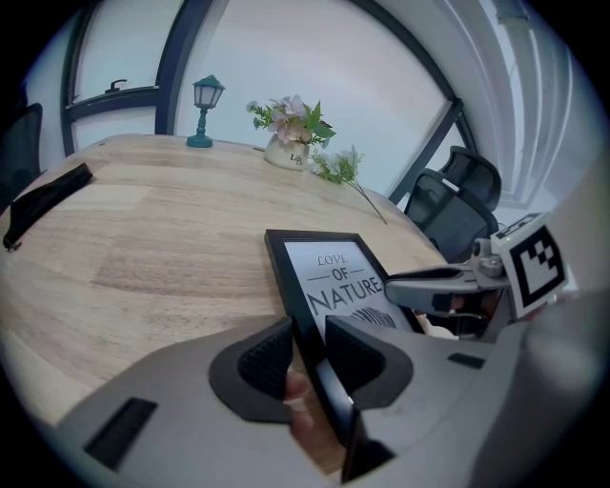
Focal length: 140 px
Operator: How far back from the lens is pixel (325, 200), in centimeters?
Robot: It's about 30.8 cm away.
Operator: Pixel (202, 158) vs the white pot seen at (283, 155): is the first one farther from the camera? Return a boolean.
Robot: false
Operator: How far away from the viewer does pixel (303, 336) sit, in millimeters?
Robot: Somewhere near 105 mm.
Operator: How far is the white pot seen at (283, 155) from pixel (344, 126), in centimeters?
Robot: 65.2 cm
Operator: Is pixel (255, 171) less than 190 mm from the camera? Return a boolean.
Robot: false
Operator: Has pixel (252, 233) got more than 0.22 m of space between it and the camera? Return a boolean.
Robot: false
